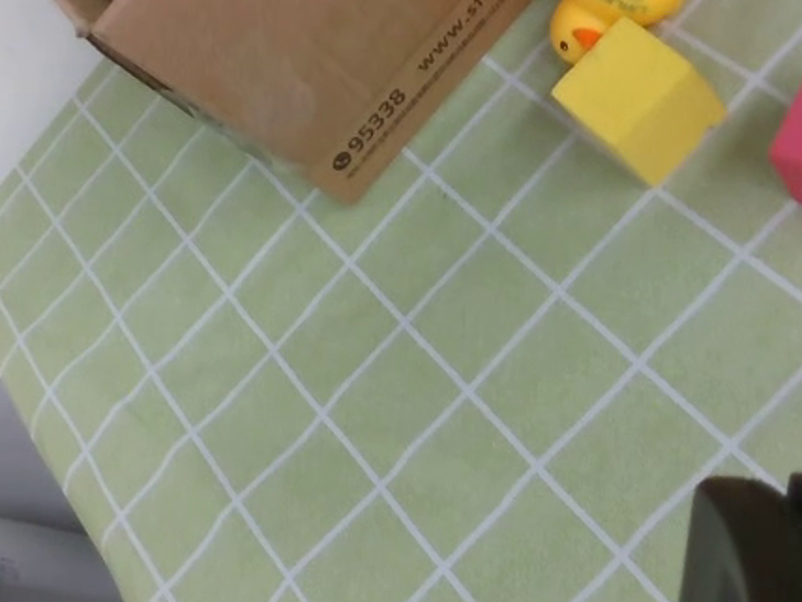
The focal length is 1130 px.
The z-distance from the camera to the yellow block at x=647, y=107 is 37.7 centimeters.
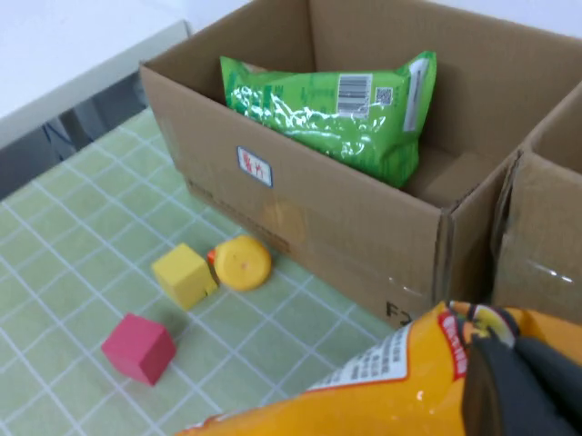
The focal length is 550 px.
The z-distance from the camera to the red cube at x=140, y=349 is 40.7 centimeters.
